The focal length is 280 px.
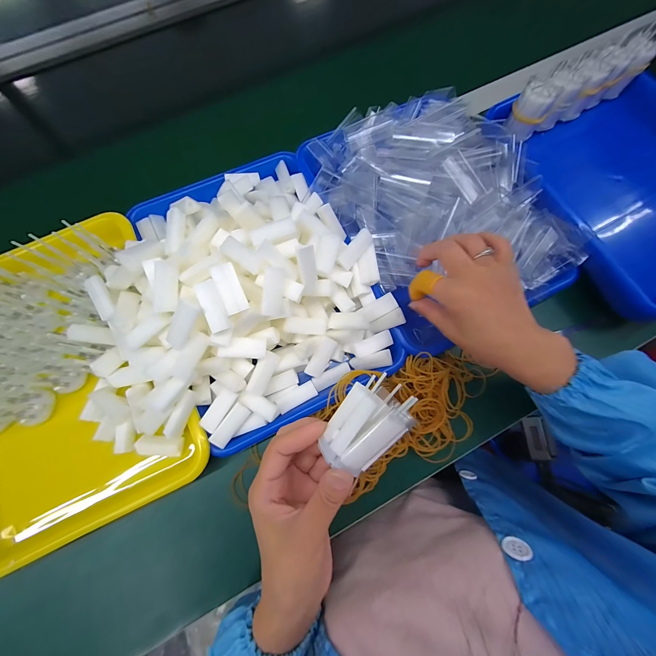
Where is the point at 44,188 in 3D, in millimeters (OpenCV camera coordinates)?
(-1089, -533, 1089)

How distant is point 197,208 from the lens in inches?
11.93

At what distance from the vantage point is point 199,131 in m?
1.47

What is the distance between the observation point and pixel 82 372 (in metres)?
0.32

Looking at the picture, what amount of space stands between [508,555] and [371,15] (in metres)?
2.16

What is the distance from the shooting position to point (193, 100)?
4.518 ft

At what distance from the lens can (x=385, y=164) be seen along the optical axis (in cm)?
35.4

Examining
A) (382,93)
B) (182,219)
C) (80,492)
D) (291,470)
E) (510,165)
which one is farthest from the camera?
(382,93)

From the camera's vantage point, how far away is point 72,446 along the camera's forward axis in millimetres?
383

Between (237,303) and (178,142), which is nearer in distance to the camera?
(237,303)

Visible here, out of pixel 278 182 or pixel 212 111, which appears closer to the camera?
pixel 278 182

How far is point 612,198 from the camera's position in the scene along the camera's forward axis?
1.230 feet

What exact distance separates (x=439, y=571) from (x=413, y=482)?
0.16 metres

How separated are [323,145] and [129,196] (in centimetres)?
134.4

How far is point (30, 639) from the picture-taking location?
0.921ft

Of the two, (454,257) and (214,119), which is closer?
(454,257)

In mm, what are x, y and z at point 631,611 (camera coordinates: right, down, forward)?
(188, 176, 176)

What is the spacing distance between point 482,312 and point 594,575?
0.660 ft

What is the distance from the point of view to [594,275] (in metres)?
0.34

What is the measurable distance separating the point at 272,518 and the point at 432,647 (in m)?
0.13

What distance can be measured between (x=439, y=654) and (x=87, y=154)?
167.1cm

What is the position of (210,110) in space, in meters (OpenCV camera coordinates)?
(-0.599, -1.111, 1.447)

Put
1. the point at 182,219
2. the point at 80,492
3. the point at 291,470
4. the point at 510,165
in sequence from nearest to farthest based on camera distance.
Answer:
the point at 291,470
the point at 182,219
the point at 510,165
the point at 80,492
